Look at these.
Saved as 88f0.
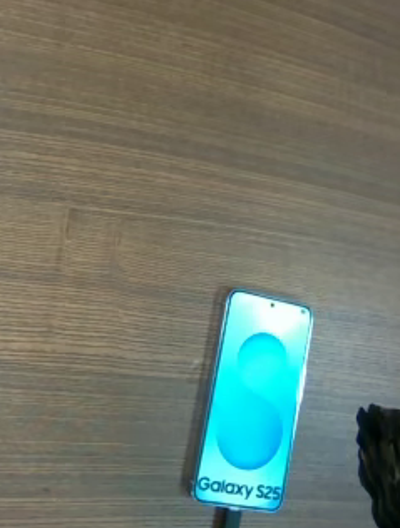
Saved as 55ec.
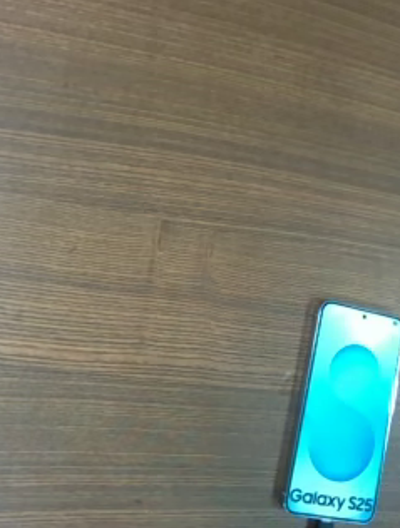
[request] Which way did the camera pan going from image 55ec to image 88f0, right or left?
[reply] right
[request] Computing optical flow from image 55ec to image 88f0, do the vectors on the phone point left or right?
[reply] left
